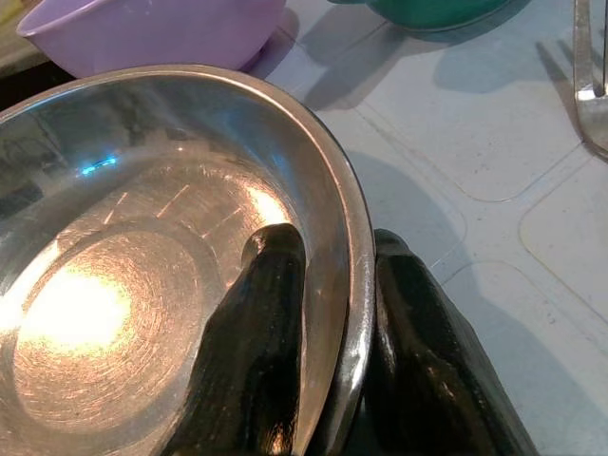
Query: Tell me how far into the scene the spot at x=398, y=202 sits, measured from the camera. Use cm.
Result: The camera sees the spot at x=398, y=202 at a depth of 13.0 cm.
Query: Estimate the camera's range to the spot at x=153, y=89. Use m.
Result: The spot at x=153, y=89 is at a depth of 0.134 m.
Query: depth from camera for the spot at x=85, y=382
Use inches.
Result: In this image, the depth of the spot at x=85, y=382 is roughly 4.6 in.
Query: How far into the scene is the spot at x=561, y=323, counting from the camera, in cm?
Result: Relative to the camera, the spot at x=561, y=323 sits at a depth of 9.2 cm.
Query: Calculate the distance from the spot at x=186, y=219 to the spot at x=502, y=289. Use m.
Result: Taking depth into account, the spot at x=186, y=219 and the spot at x=502, y=289 are 0.105 m apart.
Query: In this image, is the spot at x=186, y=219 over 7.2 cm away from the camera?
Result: Yes
